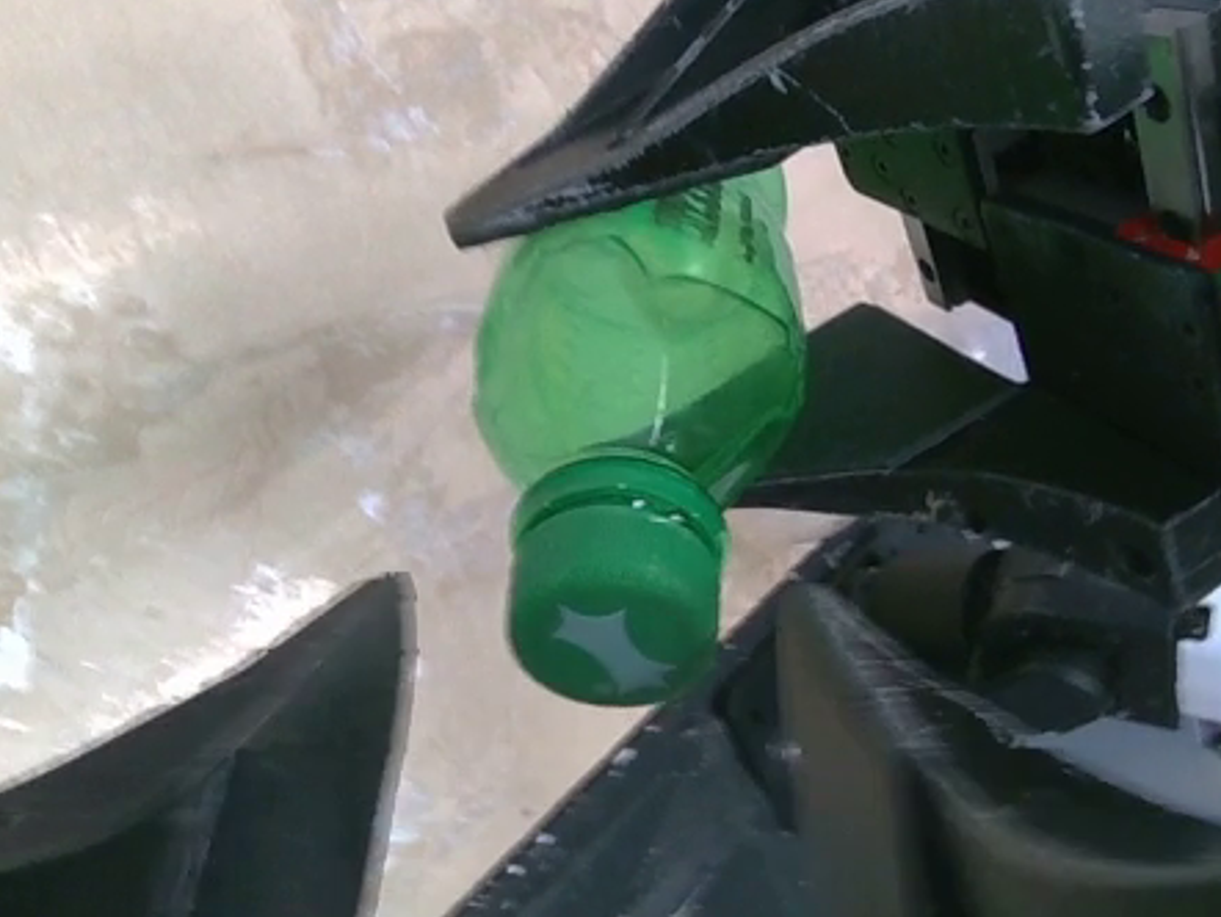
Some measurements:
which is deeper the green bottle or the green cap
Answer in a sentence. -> The green bottle is the farther one.
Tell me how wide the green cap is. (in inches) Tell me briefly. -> About 1.1 inches.
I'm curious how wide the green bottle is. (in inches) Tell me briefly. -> 2.0 inches wide.
